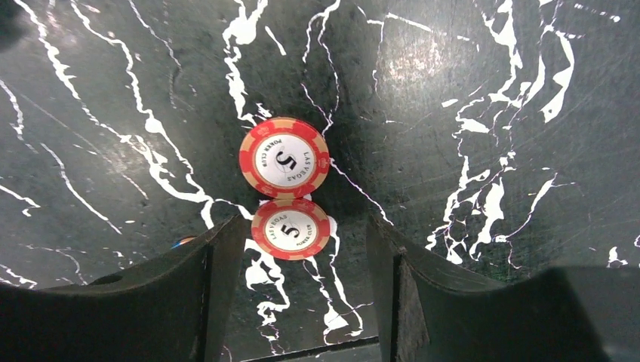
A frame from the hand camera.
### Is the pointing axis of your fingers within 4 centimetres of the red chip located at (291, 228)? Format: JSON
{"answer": true}

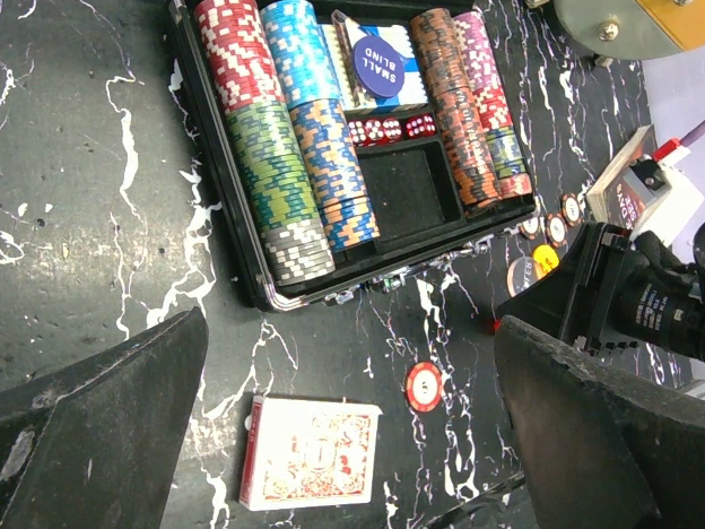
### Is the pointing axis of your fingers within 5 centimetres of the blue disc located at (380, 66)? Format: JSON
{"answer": false}

